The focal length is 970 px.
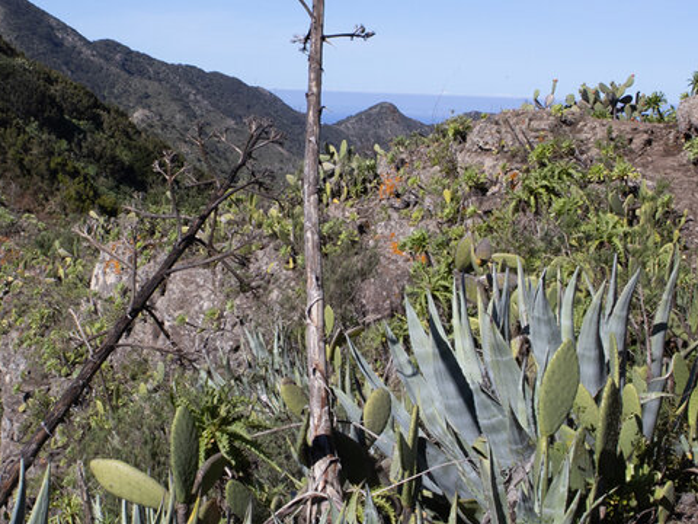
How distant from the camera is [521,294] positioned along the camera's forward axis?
6.09m

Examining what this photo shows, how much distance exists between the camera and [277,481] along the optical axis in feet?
20.5

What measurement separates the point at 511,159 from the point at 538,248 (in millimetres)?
3037

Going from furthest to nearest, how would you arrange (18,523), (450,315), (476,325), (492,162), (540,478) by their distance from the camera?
(492,162) > (450,315) > (476,325) > (540,478) > (18,523)

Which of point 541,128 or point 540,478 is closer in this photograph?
point 540,478

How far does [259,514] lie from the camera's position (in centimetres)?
502

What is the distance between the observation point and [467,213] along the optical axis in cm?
1132

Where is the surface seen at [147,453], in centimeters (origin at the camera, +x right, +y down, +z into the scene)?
(-166, 153, 789)

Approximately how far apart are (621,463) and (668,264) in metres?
4.17

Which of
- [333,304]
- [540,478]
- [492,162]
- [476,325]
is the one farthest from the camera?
[492,162]

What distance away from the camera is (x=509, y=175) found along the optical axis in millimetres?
12086

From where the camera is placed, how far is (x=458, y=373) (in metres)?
5.12

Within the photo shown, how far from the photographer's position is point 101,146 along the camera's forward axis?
21870mm

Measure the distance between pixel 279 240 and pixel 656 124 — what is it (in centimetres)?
791

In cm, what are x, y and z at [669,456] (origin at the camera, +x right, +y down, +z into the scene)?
(194, 117, 644)

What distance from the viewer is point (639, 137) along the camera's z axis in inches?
607

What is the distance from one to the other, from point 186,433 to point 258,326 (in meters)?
5.89

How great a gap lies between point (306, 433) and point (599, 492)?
1.86m

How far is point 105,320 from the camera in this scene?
1138cm

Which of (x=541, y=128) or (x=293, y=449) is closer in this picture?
(x=293, y=449)

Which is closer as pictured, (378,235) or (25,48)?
(378,235)

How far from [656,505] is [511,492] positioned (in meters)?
1.33

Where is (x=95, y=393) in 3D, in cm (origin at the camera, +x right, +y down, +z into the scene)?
(-296, 150, 1108)
